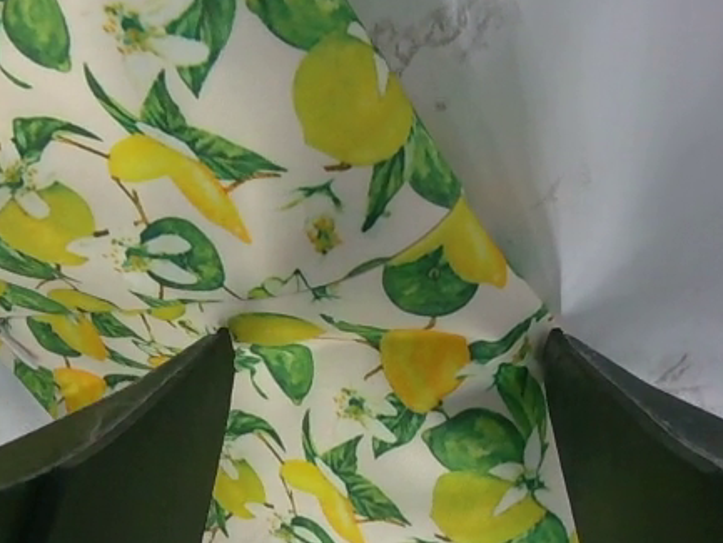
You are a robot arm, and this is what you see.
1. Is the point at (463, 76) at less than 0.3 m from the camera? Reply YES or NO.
YES
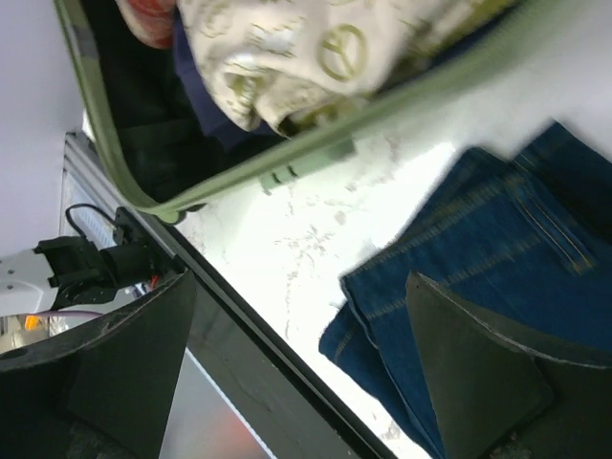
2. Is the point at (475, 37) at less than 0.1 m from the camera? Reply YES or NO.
NO
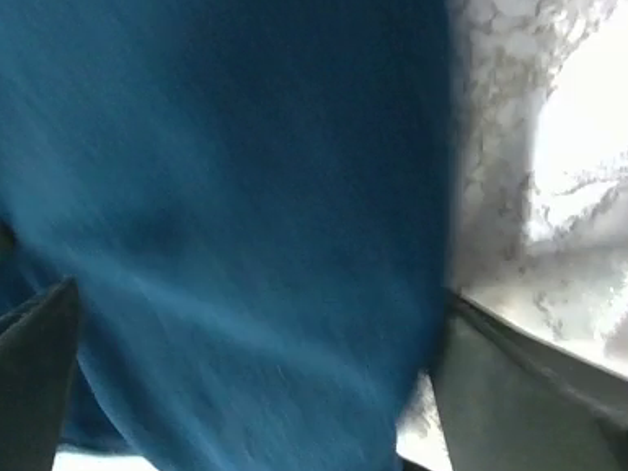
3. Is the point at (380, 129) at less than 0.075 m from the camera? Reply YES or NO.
NO
